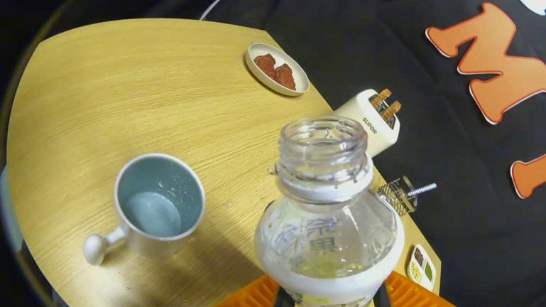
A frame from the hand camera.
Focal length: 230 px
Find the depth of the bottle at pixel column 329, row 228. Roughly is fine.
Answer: The z-distance from the camera to the bottle at pixel column 329, row 228 is 8 cm.
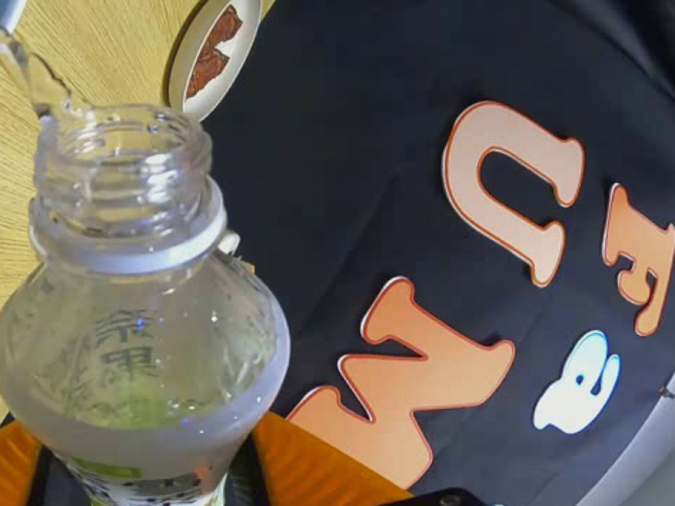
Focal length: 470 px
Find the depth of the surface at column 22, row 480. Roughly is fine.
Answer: The z-distance from the camera to the surface at column 22, row 480 is 8 cm.
